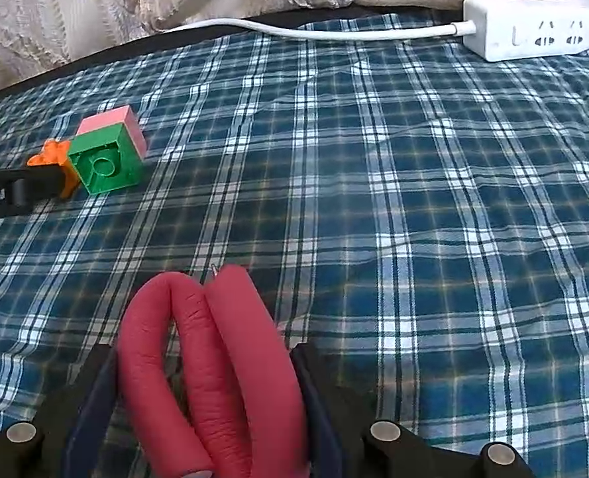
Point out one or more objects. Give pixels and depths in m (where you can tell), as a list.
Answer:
- bent red foam roller (218,397): 0.102 m
- white power strip (542,26)

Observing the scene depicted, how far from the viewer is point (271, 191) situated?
193 mm

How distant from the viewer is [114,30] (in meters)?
0.361

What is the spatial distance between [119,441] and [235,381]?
5.3 centimetres

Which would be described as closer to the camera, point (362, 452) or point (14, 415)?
point (362, 452)

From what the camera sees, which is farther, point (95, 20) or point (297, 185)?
point (95, 20)

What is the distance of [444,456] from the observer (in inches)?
2.97

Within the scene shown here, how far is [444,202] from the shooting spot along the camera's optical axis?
174mm

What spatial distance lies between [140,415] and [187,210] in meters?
0.115

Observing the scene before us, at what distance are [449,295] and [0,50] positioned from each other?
1.698 feet

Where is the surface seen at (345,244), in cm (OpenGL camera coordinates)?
(2.1, -0.2, -16.6)

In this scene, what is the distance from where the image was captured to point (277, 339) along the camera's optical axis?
0.107m

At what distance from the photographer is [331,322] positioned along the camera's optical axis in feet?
0.468

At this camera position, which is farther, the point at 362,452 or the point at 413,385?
the point at 413,385

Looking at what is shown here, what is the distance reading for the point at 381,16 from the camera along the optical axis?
32.1 centimetres

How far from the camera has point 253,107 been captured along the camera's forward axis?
247mm

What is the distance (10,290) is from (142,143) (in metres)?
0.115

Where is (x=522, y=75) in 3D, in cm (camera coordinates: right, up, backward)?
(17.0, 11.5, -24.5)
